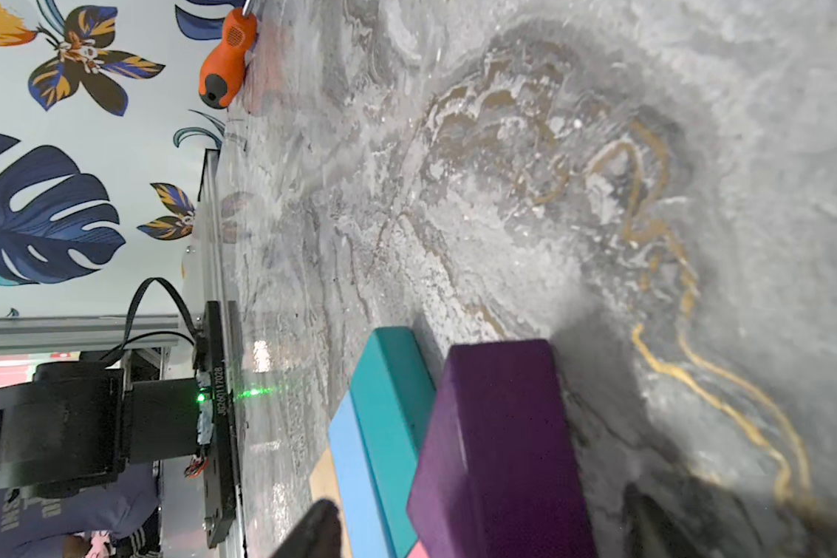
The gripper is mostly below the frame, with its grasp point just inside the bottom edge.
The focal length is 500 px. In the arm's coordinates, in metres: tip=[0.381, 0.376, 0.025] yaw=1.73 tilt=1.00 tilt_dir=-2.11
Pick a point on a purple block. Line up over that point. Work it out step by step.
Purple block: at (506, 487)
Spot straight below the gripper: (490, 528)
Error right in the image ≈ 0.007 m
Error up in the image ≈ 0.009 m
Image right, in the arm's axes = (cos(yaw), sin(yaw)) = (cos(1.73), sin(1.73)) = (-0.159, 0.987)
Image up, in the arm's axes = (-sin(yaw), cos(yaw)) = (-0.987, -0.159)
Move = error right × image right + error up × image up = 0.007 × (-0.159, 0.987) + 0.009 × (-0.987, -0.159) = (-0.010, 0.005) m
New position = tip + move = (0.381, 0.376) + (-0.010, 0.005) = (0.371, 0.381) m
Distance to move = √((-0.010)² + 0.005²) = 0.011 m
Already lined up (within 0.02 m)? 0.011 < 0.02, so yes
